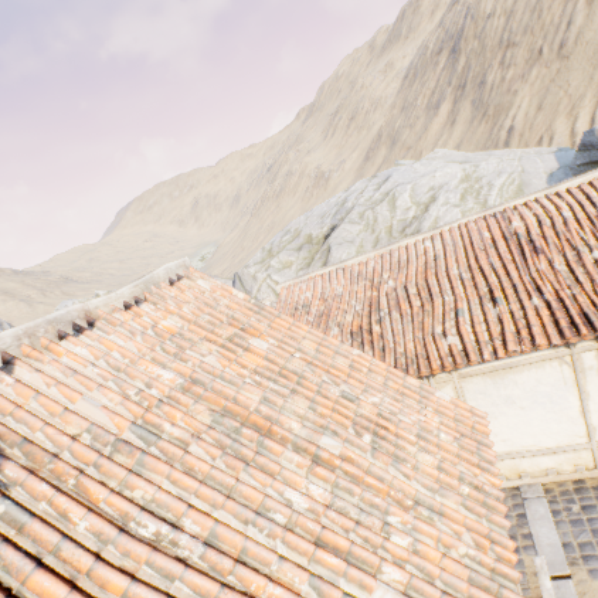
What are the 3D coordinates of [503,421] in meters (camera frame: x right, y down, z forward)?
(3.61, 2.21, 8.01)

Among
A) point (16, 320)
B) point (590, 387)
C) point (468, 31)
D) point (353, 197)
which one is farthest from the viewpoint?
point (16, 320)

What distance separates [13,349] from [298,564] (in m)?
2.62

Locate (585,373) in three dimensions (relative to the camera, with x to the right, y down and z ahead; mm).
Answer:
(4605, 1249, 7467)

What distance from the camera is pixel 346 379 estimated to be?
5.03 meters

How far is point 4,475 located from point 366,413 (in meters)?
3.15

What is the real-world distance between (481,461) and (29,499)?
13.2ft

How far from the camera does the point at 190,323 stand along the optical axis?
4719 mm

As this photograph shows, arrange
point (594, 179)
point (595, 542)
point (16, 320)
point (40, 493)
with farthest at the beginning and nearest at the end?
1. point (16, 320)
2. point (594, 179)
3. point (595, 542)
4. point (40, 493)

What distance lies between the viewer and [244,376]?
429cm

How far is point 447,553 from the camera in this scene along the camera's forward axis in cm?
328

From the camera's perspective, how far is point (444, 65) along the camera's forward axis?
59735 mm

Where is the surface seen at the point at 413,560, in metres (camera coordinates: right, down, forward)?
(0.80, 1.84, 3.01)

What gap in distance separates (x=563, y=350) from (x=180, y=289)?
19.9ft

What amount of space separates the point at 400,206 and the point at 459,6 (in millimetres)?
56282

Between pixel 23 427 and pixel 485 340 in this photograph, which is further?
pixel 485 340

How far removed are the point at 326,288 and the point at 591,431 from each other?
18.9ft

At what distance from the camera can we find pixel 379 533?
320cm

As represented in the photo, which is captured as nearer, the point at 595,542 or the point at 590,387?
the point at 595,542

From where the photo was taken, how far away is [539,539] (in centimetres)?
691

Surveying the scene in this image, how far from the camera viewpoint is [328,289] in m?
10.6

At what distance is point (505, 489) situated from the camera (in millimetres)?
8280

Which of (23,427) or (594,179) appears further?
(594,179)
